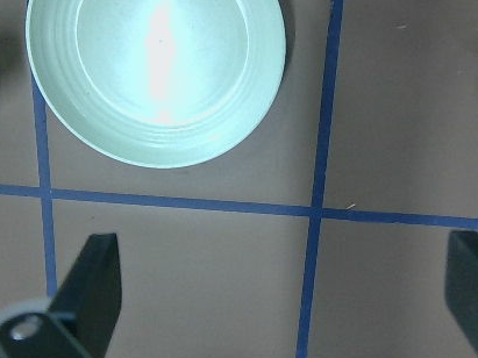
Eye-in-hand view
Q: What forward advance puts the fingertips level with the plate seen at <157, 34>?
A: About 11.2 in
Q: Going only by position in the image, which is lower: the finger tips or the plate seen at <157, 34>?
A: The finger tips
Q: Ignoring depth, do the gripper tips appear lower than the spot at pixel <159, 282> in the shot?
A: No
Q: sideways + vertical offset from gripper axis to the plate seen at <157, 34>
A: 3.4 in left, 1.6 in up
